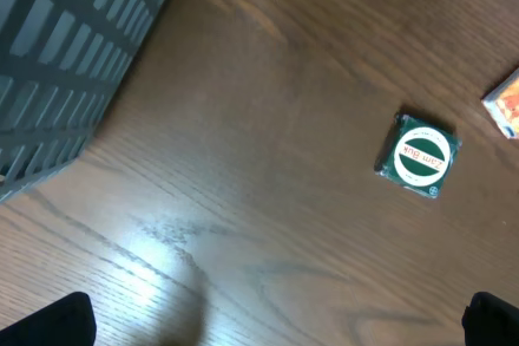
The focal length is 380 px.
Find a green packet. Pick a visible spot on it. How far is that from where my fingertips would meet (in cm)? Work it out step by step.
Where the fingertips would meet: at (272, 316), depth ≈ 9.5 cm
Green packet: at (416, 160), depth ≈ 36.2 cm
Ahead = object depth - fingertip depth = 36.2 - 9.5 = 26.7 cm
Right of the fingertips ≈ 13.4 cm
Down from the fingertips ≈ -5.3 cm
Distance = sqrt(ahead^2 + right^2 + down^2) = sqrt(26.7^2 + 13.4^2 + (-5.3)^2) = 30.3 cm
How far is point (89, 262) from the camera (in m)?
0.374
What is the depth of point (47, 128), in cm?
23.1
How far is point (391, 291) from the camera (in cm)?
40.6
